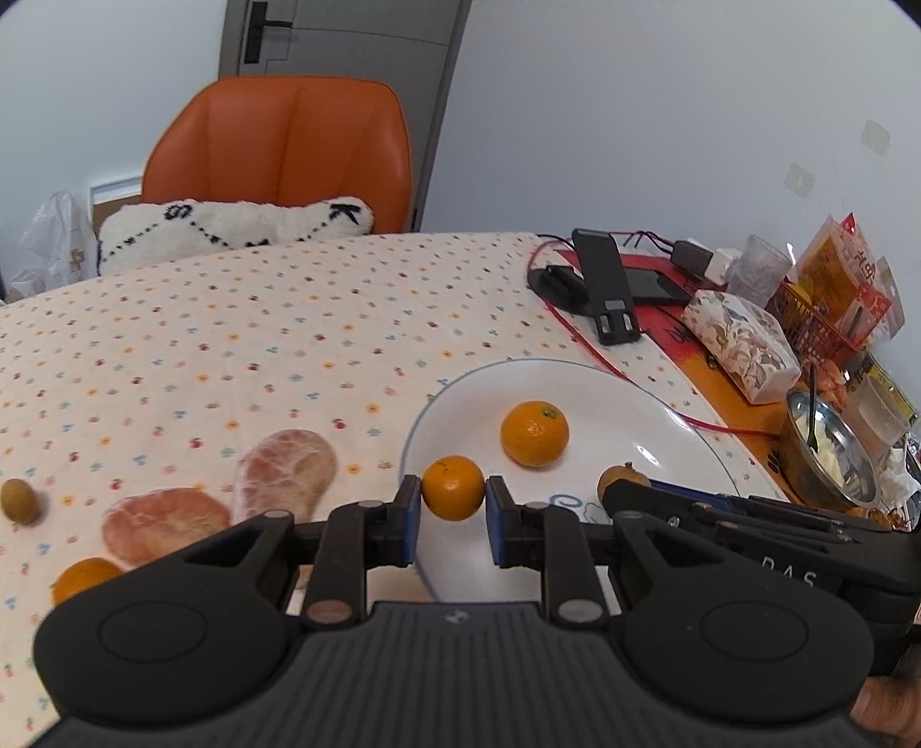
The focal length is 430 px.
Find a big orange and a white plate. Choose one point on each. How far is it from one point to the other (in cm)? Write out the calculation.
Big orange: at (535, 430), depth ≈ 23.2 cm
White plate: at (619, 424), depth ≈ 27.2 cm
Offset in the image plane ≈ 6.5 cm
Depth offset = 27.2 − 23.2 = 4.0 cm
Straight-line distance = √(offset in the image plane² + depth offset²) = √(6.5² + 4.0²) = 7.6 cm
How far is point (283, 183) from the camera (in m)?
0.64
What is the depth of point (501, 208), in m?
1.33
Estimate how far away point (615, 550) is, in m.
0.09
